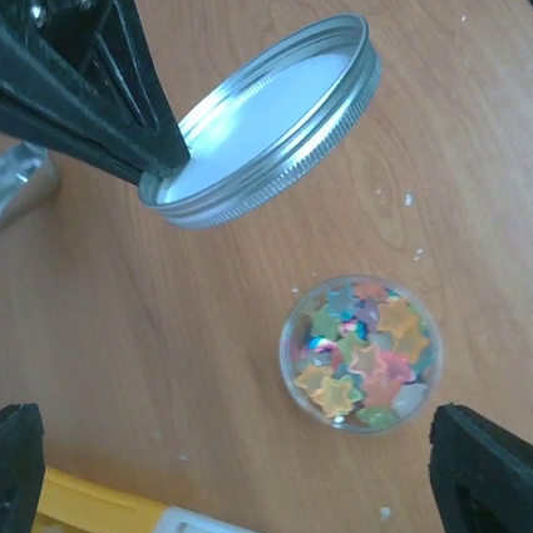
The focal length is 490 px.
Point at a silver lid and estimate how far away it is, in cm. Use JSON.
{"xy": [260, 132], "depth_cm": 16.5}
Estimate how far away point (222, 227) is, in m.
0.361
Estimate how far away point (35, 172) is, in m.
0.392
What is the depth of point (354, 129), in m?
0.336
